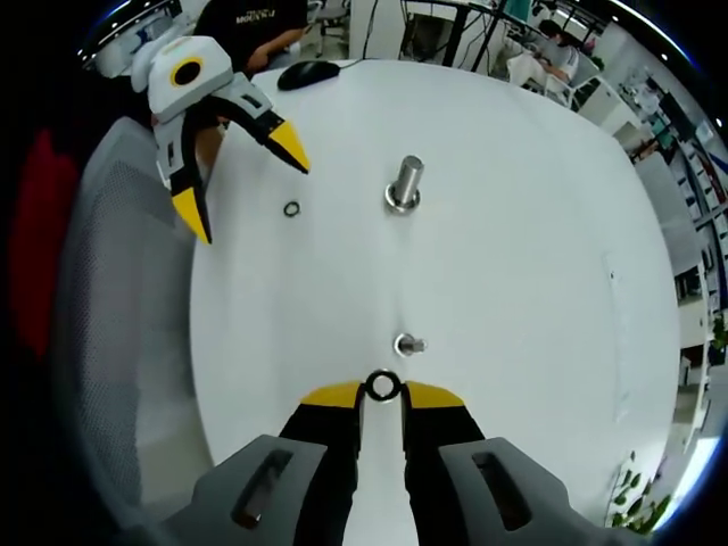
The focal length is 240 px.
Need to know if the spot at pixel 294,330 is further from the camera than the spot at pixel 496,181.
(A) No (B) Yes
A
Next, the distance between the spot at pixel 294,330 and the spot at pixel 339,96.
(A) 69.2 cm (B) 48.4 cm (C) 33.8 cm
C
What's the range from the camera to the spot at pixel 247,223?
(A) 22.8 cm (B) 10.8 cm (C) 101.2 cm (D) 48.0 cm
A
